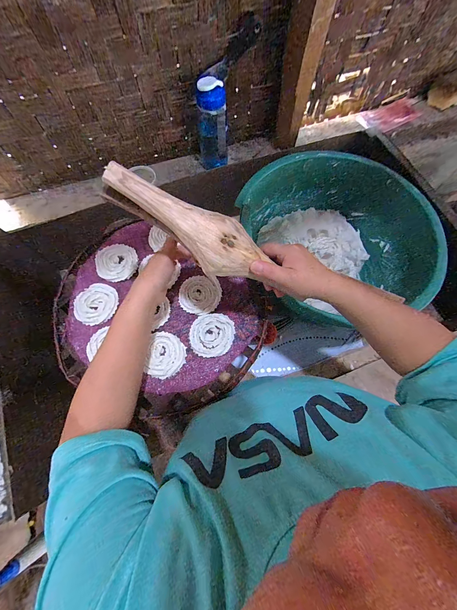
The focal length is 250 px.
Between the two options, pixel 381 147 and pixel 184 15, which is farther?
pixel 381 147

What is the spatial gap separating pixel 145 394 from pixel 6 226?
59.9 cm

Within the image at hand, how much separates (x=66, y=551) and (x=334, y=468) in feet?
0.757

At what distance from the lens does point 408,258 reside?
23.21 inches

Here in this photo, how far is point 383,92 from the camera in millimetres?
764

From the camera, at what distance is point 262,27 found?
1.660 ft

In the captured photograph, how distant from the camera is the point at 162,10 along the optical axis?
1.437ft

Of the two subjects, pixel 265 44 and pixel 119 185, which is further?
pixel 265 44

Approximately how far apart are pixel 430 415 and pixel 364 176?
0.594 meters

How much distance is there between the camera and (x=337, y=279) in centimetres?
31.7

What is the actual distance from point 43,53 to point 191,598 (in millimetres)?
756

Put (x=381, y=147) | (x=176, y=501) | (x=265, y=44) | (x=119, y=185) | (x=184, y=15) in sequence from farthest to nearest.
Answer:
(x=381, y=147) → (x=265, y=44) → (x=184, y=15) → (x=119, y=185) → (x=176, y=501)

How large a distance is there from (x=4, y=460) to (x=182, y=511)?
31.7cm

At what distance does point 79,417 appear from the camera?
28.8cm

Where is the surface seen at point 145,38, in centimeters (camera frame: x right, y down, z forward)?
(-15.5, -49.7, 46.4)

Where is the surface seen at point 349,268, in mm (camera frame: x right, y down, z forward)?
(315, -94, 649)

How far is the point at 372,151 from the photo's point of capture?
2.183ft

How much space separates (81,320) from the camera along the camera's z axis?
0.446 metres

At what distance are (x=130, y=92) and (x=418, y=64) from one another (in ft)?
2.649

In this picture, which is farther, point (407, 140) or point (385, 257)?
point (407, 140)

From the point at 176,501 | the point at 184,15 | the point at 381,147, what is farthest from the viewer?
the point at 381,147

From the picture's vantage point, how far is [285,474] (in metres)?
0.233

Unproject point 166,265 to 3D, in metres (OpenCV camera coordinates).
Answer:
(-0.087, -0.055, 0.349)
